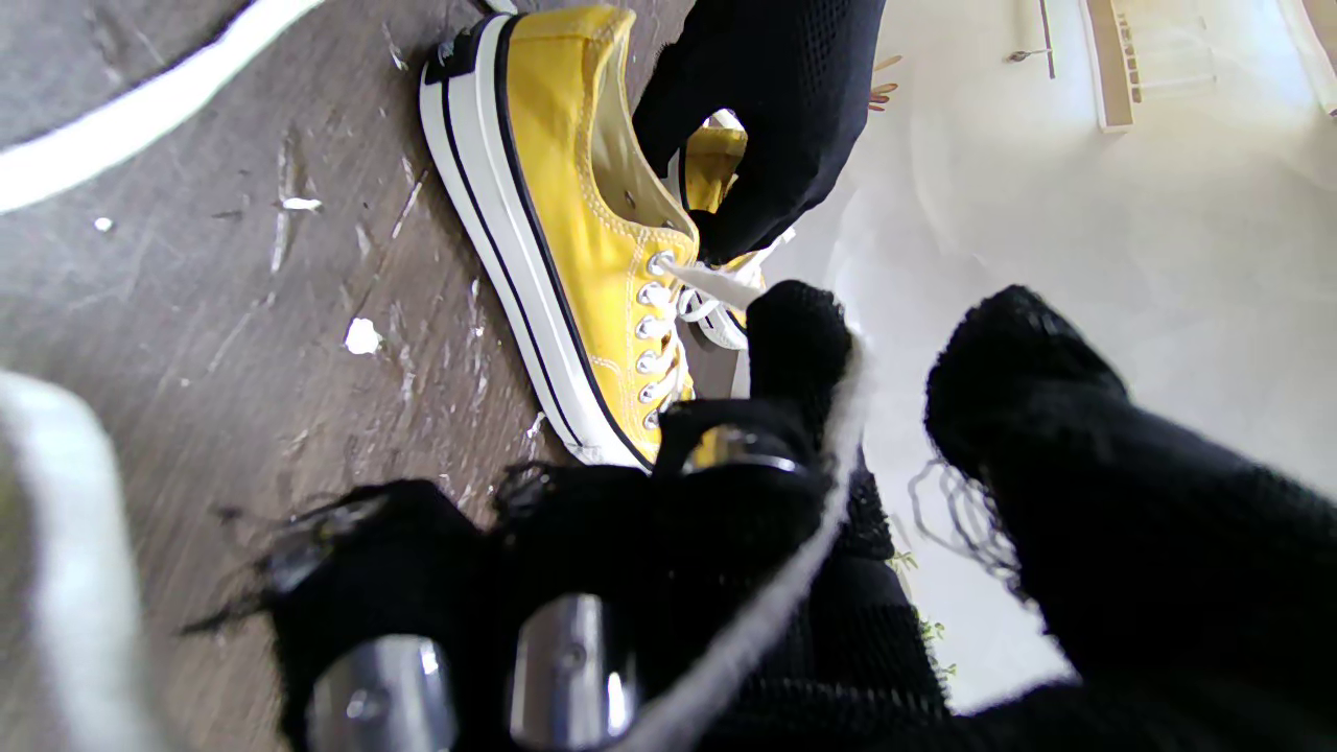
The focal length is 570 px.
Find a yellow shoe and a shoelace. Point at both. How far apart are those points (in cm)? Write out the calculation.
Yellow shoe: pixel (582, 231), depth ≈ 20.8 cm
Shoelace: pixel (656, 294), depth ≈ 23.9 cm
Difference across the image ≈ 3.2 cm
Depth difference = 23.9 − 20.8 = 3.1 cm
Distance = √(difference across the image² + depth difference²) = √(3.2² + 3.1²) = 4.5 cm
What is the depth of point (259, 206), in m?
0.133
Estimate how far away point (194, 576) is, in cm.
12.4
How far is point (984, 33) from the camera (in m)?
0.683
